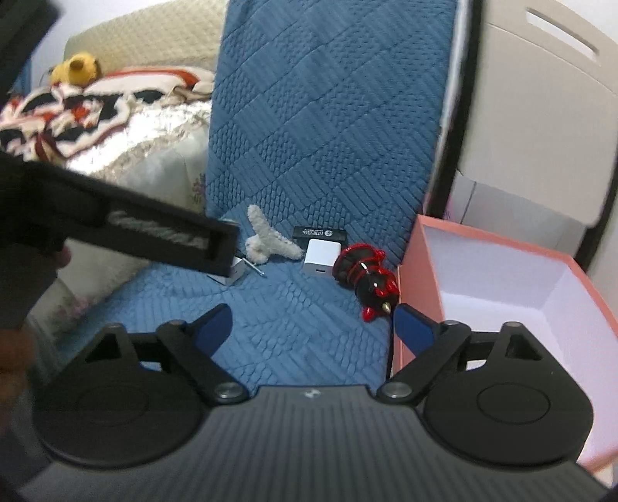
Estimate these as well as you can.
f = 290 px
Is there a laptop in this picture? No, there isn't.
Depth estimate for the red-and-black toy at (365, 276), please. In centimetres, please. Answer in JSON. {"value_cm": 35.1}
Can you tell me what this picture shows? A dark gripper reaches toward a blue quilted surface holding a few small items, with a pink-edged container to the right and patterned fabric in the background.
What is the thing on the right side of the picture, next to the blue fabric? A white bin with a pink rim
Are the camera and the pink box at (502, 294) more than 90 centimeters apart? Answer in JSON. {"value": false}
